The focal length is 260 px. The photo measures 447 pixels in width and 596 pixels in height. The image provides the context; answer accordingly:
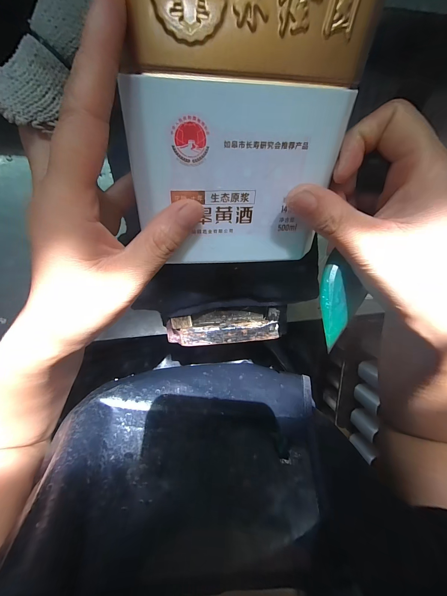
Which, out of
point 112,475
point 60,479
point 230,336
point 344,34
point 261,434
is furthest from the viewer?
point 230,336

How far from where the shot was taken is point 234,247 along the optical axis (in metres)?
0.163

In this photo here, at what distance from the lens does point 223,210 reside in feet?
0.482

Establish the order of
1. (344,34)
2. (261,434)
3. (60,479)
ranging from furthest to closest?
(261,434)
(60,479)
(344,34)

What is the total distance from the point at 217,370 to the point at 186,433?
69 mm

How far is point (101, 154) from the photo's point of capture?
0.371 ft

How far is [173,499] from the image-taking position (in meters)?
0.165

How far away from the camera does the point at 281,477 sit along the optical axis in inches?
7.22

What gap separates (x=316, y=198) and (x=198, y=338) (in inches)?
5.73

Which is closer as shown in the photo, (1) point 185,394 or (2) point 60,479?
(2) point 60,479

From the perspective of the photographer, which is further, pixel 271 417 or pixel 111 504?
pixel 271 417

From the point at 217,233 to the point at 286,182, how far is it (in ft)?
0.152

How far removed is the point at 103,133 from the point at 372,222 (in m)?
0.134

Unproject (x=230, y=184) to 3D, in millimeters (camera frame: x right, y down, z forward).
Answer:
(3, -60, 138)

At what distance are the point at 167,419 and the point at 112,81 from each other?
0.679 feet

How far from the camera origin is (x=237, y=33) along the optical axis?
101mm

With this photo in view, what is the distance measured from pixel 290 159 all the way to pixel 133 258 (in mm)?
95

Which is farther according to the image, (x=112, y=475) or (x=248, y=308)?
(x=248, y=308)

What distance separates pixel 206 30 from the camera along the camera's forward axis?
0.099 metres

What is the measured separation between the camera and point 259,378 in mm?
256

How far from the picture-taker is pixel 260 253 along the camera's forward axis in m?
0.168

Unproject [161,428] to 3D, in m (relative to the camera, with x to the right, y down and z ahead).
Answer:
(-0.047, 0.099, 0.199)

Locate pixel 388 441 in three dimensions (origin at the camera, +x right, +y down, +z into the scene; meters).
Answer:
(0.152, 0.132, 0.241)
